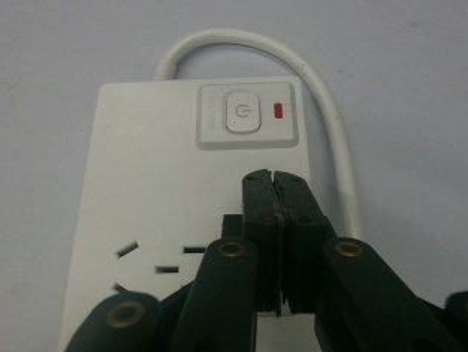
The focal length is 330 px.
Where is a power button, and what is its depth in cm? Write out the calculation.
Pixel: (242, 101)
Edge pixels: (226, 112), (259, 112)
Size in the image = 259 - 226 = 33 px
Real size: about 1.3 cm
Distance from the camera = focal length * real size / size in the image = 330 * 1.3 / 33 = 13.0 cm
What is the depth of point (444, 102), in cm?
15.7
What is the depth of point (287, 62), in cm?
16.3
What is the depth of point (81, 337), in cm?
5.2
